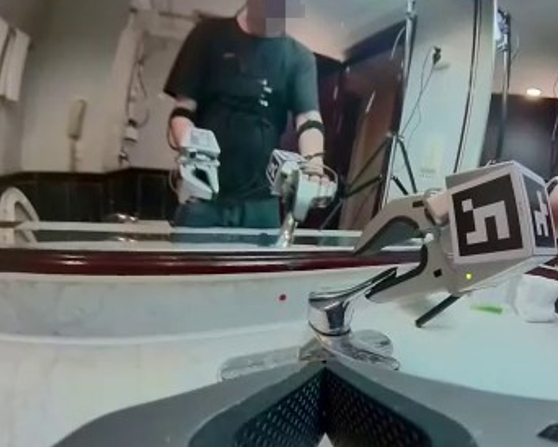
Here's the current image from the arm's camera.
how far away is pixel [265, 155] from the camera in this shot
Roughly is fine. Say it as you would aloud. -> ninety centimetres
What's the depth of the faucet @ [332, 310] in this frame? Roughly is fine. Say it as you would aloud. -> twenty-seven centimetres
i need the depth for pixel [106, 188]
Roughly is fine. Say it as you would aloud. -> one hundred sixty-one centimetres
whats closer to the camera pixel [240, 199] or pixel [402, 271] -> pixel [402, 271]
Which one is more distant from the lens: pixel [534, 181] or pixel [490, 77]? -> pixel [490, 77]
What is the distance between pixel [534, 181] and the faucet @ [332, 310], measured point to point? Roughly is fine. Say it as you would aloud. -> twenty-four centimetres
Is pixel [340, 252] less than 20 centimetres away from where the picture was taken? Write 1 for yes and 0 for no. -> 0
